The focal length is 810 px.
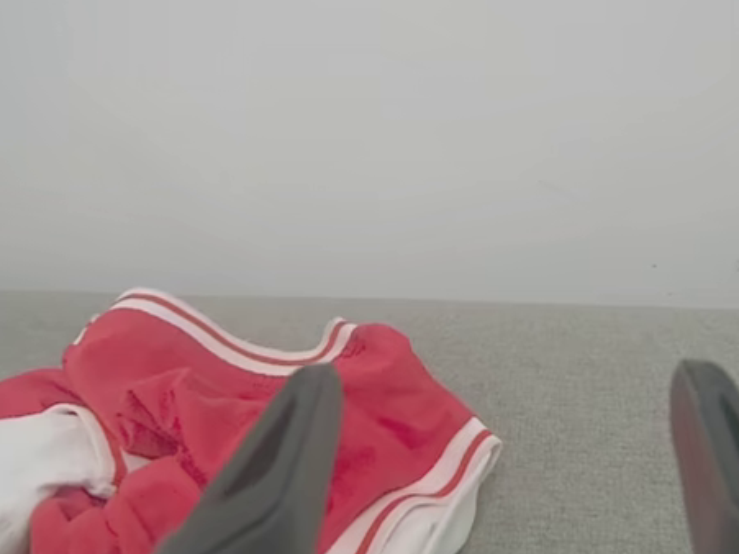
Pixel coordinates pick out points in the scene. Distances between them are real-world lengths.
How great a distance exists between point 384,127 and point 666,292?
25.8cm

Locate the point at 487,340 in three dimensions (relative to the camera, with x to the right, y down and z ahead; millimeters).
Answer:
(61, 33, 421)

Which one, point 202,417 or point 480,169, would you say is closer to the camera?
point 202,417

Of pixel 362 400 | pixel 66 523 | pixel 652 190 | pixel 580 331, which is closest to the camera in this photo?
pixel 66 523

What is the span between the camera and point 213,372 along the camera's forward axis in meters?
0.320

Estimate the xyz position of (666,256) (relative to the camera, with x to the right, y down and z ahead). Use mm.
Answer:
(232, -15, 616)

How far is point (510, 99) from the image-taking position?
0.588 metres

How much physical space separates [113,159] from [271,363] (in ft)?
1.293

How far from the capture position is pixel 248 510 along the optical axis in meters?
0.090

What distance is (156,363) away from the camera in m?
0.320

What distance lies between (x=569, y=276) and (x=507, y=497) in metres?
0.359

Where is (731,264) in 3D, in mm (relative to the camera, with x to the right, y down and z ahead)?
(283, -8, 609)

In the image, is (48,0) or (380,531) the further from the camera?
(48,0)

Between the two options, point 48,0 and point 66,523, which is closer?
point 66,523

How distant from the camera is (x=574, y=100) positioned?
57.8 centimetres

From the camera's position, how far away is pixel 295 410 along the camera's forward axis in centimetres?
10.4

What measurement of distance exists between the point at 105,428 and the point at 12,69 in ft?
1.536

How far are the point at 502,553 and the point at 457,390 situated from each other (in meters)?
0.103

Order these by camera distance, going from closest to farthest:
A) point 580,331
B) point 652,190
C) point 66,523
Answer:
point 66,523 → point 580,331 → point 652,190

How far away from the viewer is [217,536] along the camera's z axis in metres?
0.086

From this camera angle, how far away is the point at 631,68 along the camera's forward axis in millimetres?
561

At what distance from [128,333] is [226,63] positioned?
0.339 meters

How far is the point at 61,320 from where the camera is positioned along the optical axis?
491 mm
